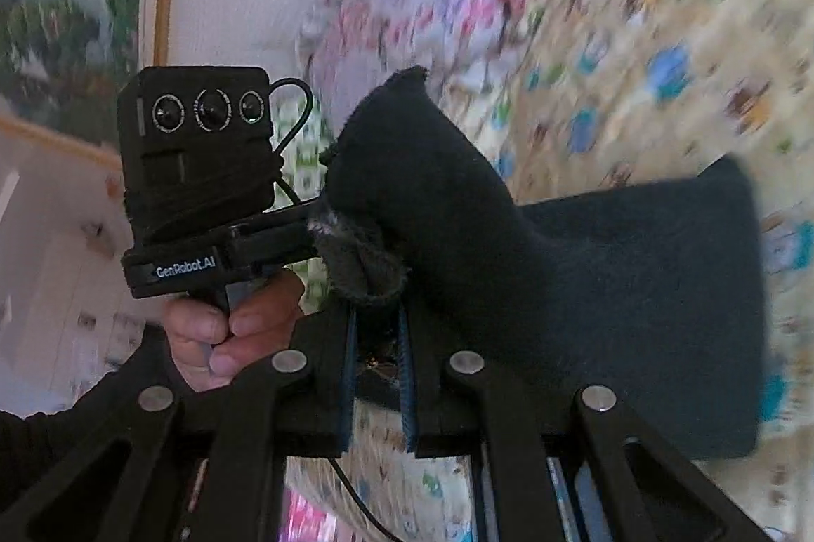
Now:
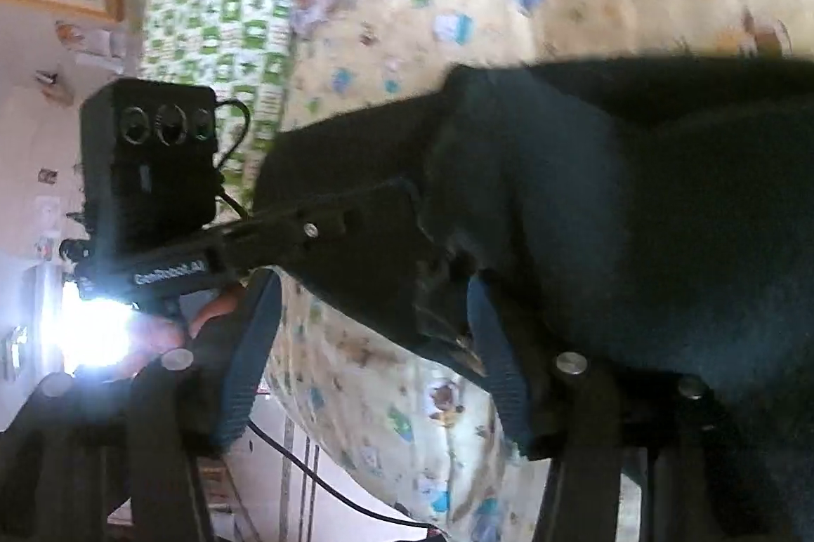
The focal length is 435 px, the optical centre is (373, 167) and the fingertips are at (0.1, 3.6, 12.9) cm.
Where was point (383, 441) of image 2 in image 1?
[419, 506]
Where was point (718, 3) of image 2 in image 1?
[596, 163]
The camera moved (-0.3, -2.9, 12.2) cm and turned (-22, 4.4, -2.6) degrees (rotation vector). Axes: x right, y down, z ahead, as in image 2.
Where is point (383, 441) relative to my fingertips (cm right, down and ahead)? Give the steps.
Match in image 1: (419, 506)
Lens distortion: too large to triangulate
Estimated depth ≈ 26.8 cm
Right of the camera ≈ 0.7 cm
Down from the camera ≈ 19.7 cm
Offset = (right, down, depth) - fingertips = (0.7, 19.7, 26.8) - (0.1, 3.6, 12.9) = (0.6, 16.1, 13.9) cm
Would closing now pinch that exact spot? no
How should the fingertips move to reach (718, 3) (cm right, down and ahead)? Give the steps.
Match in image 1: (596, 163)
Lens distortion: too large to triangulate
Estimated depth ≈ 11.0 cm
Right of the camera ≈ 12.3 cm
Down from the camera ≈ -5.9 cm
Offset = (right, down, depth) - fingertips = (12.3, -5.9, 11.0) - (0.1, 3.6, 12.9) = (12.2, -9.5, -1.9) cm
Would closing now pinch that exact spot? no
